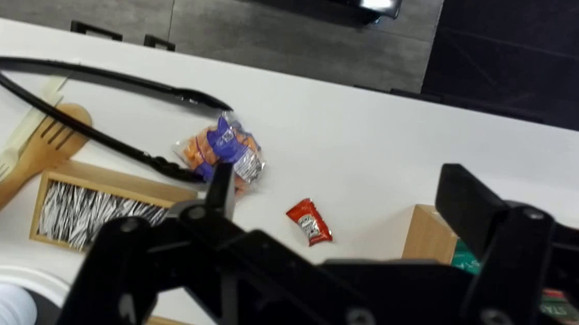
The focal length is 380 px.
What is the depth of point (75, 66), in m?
0.469
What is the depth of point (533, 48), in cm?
147.1
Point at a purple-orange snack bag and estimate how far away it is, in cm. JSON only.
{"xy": [225, 148], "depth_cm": 47.6}
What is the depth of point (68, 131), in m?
0.487
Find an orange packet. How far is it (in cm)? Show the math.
Location: (309, 222)
Endpoints: (296, 204), (324, 241)
Span in pixels = sqrt((324 - 296)^2 + (241 - 204)^2) = 46 px
Real span: about 6.3 cm
Depth = focal length * real span / span in pixels = 380 * 6.3 / 46 = 52.0 cm
